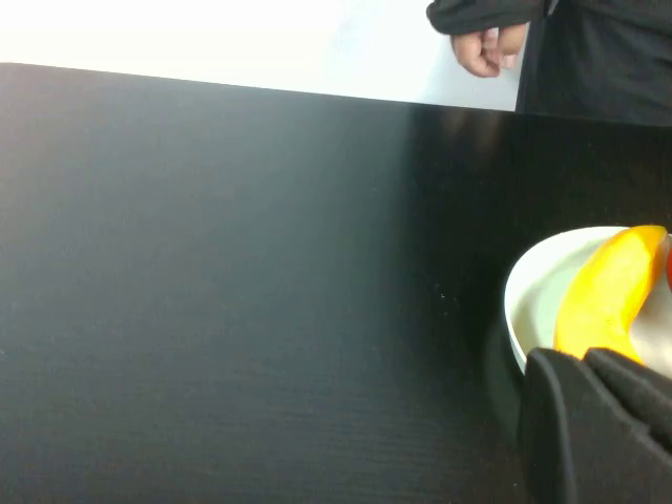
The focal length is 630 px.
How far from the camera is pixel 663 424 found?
3.28 inches

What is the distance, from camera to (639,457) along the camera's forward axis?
0.070 meters

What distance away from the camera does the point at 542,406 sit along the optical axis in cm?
10.0

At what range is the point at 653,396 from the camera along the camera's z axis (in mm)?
90

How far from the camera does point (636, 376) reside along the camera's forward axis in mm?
96

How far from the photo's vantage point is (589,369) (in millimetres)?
100

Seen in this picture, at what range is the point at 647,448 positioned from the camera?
7.2cm

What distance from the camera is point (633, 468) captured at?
66 mm
